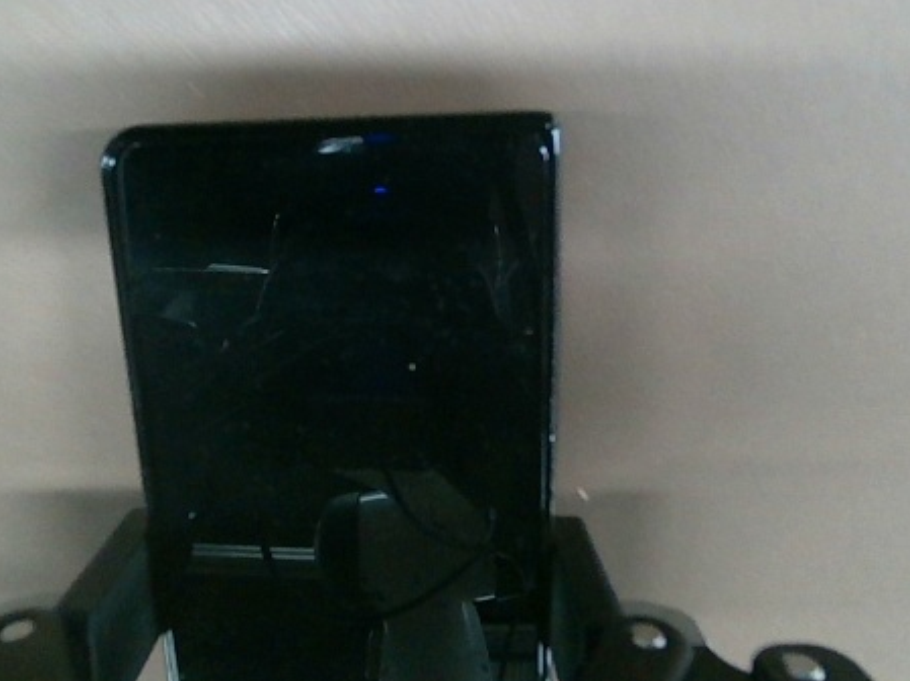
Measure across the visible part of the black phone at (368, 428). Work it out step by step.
True size ≈ 6.8 cm
Opposite edges: (137, 435), (553, 423)
Size in the image = √((553 - 137)² + (435 - 423)²) = 416 px
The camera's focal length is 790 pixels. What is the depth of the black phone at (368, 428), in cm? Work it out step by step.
Distance = focal length × true size / size in the image = 790 × 6.8 / 416 = 12.9 cm
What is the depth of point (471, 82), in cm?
13.3
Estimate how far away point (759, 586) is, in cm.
16.0
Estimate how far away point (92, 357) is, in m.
0.144
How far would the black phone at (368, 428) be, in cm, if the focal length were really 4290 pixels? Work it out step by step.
Distance = focal length × true size / size in the image = 4290 × 6.8 / 416 = 70.1 cm
